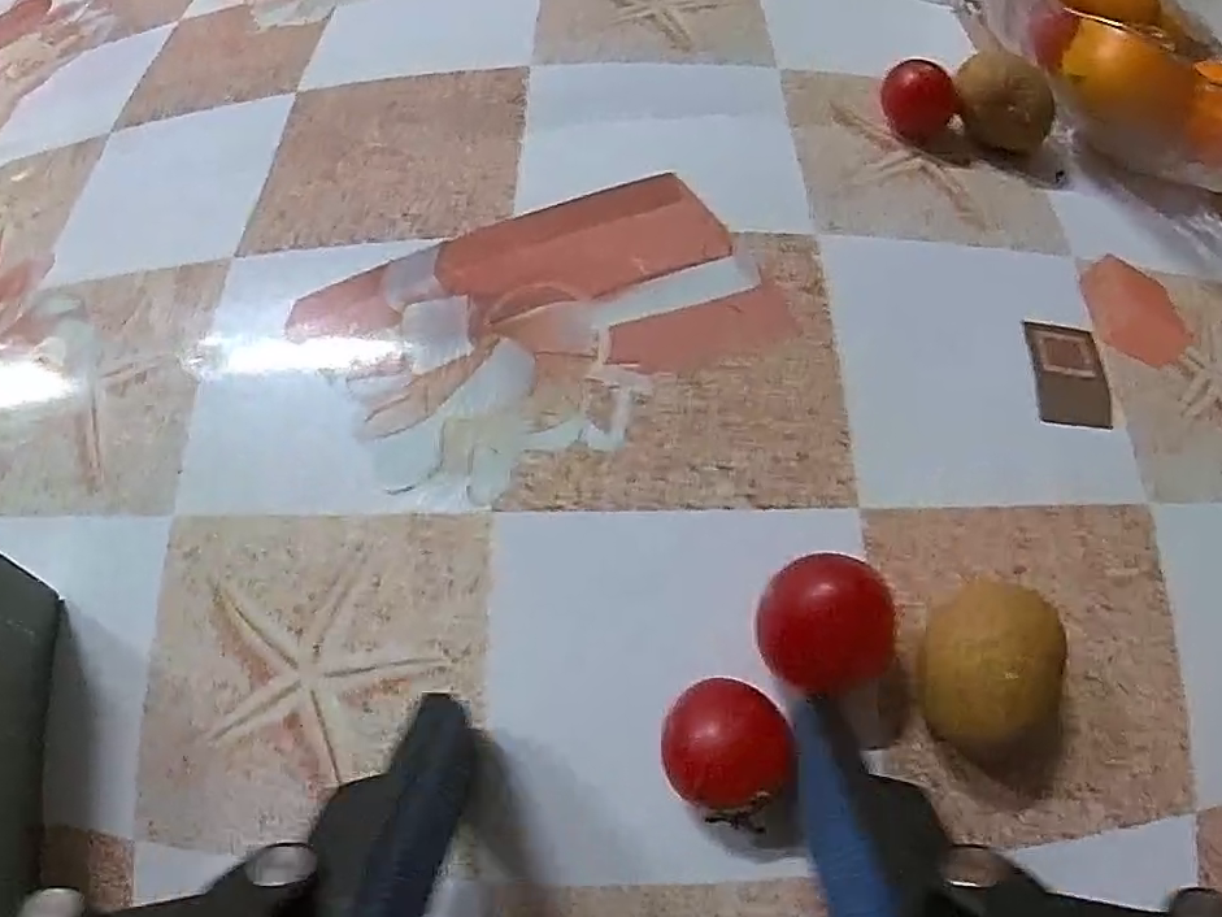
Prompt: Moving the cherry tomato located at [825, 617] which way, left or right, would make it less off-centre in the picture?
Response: left

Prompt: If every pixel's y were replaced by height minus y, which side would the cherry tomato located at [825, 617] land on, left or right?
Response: right

